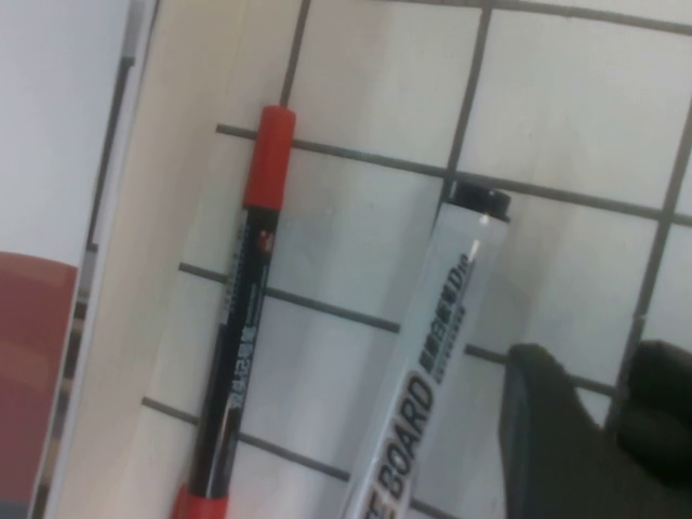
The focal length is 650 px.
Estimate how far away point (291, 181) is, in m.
0.174
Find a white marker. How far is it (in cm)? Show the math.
Position in the image: (469, 231)
Edge pixels: (396, 347), (458, 367)
Size in the image = √((458 - 396)² + (367 - 347)²) = 65 px
Actual size ≈ 1.5 cm
Depth = focal length × actual size / size in the image = 650 × 1.5 / 65 = 15.0 cm
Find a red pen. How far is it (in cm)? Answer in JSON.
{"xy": [202, 497], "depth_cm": 17.2}
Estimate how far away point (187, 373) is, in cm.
18.4
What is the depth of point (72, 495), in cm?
16.7
